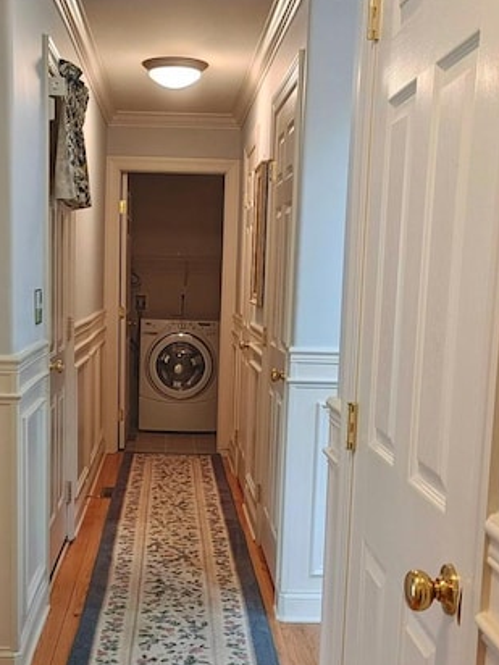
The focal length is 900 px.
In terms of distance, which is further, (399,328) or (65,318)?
(65,318)

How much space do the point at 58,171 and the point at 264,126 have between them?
1.55 meters

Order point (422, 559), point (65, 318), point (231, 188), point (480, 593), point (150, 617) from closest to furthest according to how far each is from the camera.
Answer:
point (480, 593), point (422, 559), point (150, 617), point (65, 318), point (231, 188)

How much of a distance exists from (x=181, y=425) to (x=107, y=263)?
69.7 inches

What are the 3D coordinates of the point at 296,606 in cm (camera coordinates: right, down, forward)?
(18, 106, 342)

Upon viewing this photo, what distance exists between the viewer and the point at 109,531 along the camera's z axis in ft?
14.6

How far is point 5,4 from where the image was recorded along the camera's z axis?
2.63 metres

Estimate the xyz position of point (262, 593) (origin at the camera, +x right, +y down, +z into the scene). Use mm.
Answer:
(54, 1082, 3647)

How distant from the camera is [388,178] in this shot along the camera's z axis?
1587 millimetres

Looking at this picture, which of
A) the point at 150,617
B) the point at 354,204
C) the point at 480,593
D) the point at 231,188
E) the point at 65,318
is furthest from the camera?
the point at 231,188

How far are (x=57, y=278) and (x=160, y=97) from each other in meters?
2.40

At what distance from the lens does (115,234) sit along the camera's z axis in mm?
6337

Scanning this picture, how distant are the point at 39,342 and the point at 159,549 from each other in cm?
145

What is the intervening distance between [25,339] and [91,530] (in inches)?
72.5

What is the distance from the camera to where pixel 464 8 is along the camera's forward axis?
120 cm

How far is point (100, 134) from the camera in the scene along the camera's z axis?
5853 millimetres

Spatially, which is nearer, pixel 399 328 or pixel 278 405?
pixel 399 328

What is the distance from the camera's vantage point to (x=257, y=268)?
485 centimetres

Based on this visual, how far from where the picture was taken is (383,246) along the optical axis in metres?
1.60

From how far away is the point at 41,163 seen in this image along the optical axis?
324 centimetres

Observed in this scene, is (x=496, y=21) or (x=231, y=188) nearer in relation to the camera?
(x=496, y=21)

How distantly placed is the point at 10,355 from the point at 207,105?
12.4 feet

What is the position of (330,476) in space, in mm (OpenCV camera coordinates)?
(178, 323, 1992)
